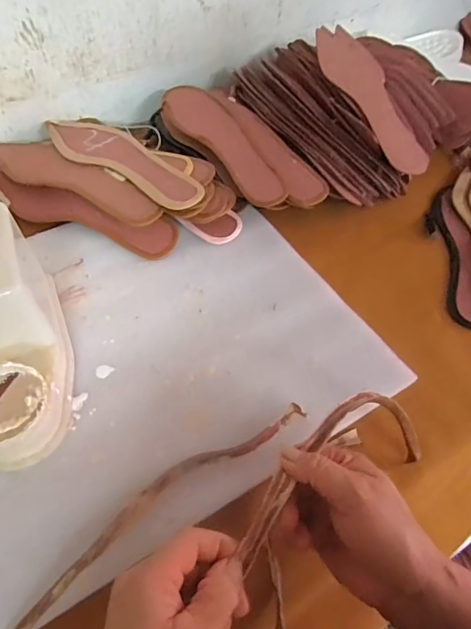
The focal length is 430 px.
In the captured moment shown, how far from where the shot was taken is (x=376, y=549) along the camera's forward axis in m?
0.248

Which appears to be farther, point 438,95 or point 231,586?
point 438,95

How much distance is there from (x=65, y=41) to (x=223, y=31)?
8.92 inches

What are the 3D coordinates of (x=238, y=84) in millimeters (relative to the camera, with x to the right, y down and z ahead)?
(4, -325, 604)

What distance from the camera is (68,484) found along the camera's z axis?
34.6 cm

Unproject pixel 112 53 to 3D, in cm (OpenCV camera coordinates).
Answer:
(-16.3, -34.4, 56.2)

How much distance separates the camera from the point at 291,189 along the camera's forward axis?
0.505m

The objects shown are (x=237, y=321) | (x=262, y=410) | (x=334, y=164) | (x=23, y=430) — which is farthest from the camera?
(x=334, y=164)

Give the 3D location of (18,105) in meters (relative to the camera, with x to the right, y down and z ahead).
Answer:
(-0.277, -0.267, 0.545)

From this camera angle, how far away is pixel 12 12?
18.84 inches

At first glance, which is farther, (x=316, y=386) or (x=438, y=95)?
(x=438, y=95)

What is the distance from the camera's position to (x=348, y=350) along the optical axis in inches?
16.19

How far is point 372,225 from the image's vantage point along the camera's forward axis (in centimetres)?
54.3

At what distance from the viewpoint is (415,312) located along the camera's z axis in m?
0.458

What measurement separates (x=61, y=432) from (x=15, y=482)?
0.049 m

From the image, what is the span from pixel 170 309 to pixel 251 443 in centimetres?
16.3

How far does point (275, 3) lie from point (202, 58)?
14.0 cm

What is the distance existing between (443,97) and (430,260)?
0.247m

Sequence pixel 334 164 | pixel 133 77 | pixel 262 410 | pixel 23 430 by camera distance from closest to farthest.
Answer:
pixel 23 430, pixel 262 410, pixel 334 164, pixel 133 77

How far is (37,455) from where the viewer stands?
1.148 feet

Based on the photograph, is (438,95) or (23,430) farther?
(438,95)

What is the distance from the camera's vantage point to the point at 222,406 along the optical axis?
0.383 meters

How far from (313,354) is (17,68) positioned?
490 mm
